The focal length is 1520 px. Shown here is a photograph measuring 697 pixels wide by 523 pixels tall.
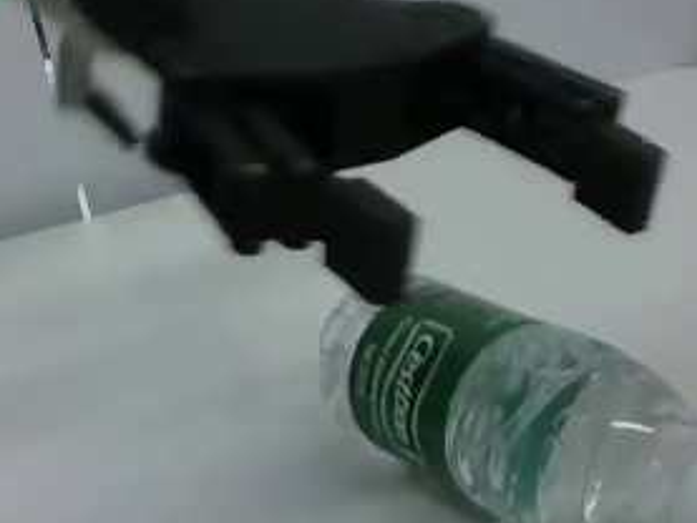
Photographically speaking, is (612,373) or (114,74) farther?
(114,74)

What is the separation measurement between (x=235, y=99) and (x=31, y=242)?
0.496m

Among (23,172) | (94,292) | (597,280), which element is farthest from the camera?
(23,172)

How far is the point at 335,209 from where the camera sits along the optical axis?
324 millimetres

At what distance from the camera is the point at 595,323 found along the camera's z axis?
1.952 feet

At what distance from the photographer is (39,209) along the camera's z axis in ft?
2.799

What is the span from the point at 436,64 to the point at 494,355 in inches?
4.71

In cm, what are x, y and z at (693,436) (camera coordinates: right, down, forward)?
(9.2, 4.7, 41.0)

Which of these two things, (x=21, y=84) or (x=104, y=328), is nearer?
(x=104, y=328)

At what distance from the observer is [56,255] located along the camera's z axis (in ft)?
2.597

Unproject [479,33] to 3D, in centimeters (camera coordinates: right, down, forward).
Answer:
(3.2, -5.5, 36.8)

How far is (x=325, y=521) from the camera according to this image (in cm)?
48.7

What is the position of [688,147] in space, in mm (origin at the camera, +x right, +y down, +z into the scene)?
(174, -59, 783)

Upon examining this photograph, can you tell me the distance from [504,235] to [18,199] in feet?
0.961

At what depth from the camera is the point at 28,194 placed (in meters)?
0.849

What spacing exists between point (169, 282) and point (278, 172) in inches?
15.84

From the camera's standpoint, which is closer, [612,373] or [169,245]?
[612,373]

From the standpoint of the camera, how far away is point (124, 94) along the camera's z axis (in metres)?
0.849

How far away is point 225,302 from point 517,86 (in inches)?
13.24

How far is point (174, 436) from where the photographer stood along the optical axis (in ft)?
1.849

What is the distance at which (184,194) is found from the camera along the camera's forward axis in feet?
2.865

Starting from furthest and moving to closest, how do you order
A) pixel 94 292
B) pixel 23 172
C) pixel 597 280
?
pixel 23 172 > pixel 94 292 > pixel 597 280

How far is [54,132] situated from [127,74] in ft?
0.169
